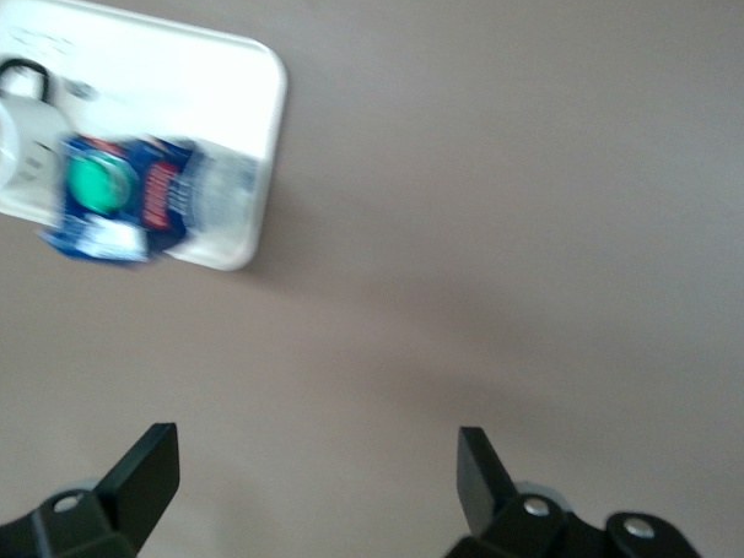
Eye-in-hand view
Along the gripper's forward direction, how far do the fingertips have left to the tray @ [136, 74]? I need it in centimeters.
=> About 32.4 cm
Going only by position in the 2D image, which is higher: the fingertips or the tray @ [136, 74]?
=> The tray @ [136, 74]
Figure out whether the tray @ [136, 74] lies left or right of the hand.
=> Left
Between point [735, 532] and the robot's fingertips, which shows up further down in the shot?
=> Point [735, 532]
